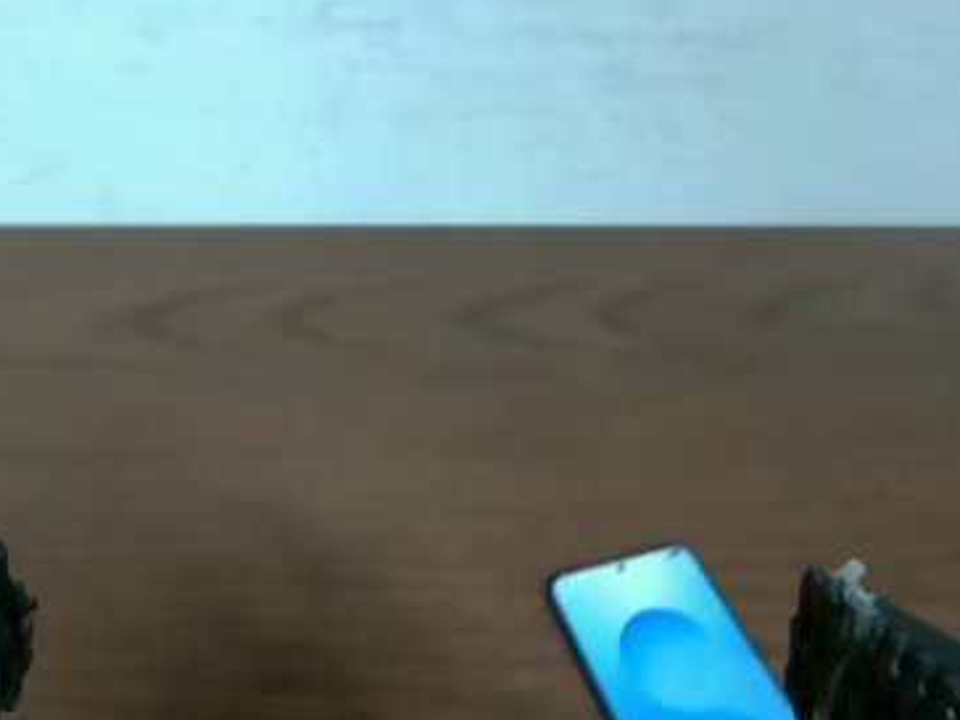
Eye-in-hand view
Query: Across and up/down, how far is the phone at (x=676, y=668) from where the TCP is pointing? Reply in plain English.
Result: The end effector points straight at the phone at (x=676, y=668) after shifting 10.8cm to the right and 21.2cm down.
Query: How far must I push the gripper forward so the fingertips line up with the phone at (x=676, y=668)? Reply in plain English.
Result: The forward offset of the phone at (x=676, y=668) from the gripper's fingertips along the approach axis is 18.4cm.
